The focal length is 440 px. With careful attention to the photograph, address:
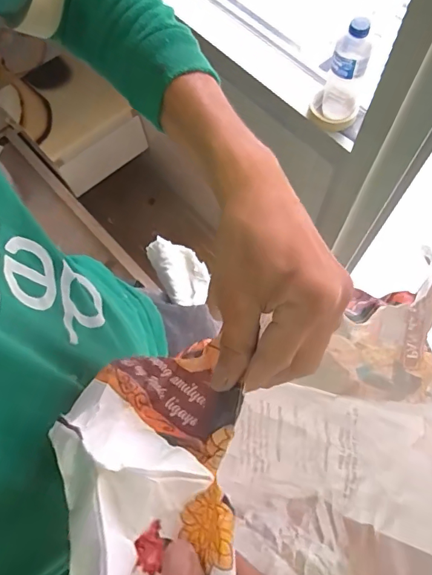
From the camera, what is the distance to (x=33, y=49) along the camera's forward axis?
59.91 inches

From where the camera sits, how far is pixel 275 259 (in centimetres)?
22.4

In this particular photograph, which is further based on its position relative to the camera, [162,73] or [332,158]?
[332,158]

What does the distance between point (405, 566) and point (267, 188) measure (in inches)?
10.39

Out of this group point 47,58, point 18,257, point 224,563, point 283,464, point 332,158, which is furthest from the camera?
point 47,58

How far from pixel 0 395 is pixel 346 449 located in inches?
9.77

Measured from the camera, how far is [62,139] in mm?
1646

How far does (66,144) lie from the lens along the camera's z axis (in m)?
1.654

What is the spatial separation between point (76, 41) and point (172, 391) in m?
0.259

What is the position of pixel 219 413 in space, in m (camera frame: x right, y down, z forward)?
(0.003, 0.071, 0.266)

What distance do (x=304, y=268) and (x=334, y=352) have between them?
17.3 centimetres

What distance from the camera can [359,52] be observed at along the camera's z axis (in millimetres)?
686

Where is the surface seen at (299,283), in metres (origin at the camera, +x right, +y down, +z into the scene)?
(0.042, -0.004, 0.220)

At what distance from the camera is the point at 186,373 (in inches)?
11.29

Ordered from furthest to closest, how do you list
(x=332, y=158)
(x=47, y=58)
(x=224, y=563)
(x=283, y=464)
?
(x=47, y=58) → (x=332, y=158) → (x=283, y=464) → (x=224, y=563)

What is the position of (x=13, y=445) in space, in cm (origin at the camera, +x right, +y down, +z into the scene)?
(-11.1, 8.5, 26.3)

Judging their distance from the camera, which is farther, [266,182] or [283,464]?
[283,464]

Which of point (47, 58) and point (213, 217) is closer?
point (47, 58)

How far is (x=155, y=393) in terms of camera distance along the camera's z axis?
0.944ft

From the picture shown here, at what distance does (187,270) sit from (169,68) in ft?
1.382

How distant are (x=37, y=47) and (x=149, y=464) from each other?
171.0cm

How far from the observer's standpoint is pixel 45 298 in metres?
0.303

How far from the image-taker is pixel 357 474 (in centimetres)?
34.1
